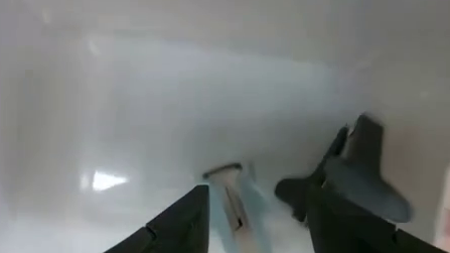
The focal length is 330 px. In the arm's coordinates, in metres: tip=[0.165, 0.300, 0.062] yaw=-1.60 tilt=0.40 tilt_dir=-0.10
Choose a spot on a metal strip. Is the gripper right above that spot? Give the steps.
Metal strip: pixel (239, 220)
Going straight down, the gripper lands at: (245, 192)
Gap right in the picture ≈ -0.004 m
Gap up in the picture ≈ -0.014 m
Picture right, in the arm's axes = (cos(yaw), sin(yaw)) = (cos(-1.60), sin(-1.60)) = (-0.029, -1.000)
Picture up, in the arm's axes = (-sin(yaw), cos(yaw)) = (1.000, -0.029)
Move = gap right * picture right + gap up * picture up = -0.004 * (-0.029, -1.000) + (-0.014) * (1.000, -0.029) = (-0.014, 0.004) m
Target = tip + move = (0.165, 0.300) + (-0.014, 0.004) = (0.151, 0.304) m
Length of the move = sqrt((-0.014)^2 + 0.004^2) = 0.015 m
Lined up (within 0.02 m)? 0.015 < 0.02, so yes
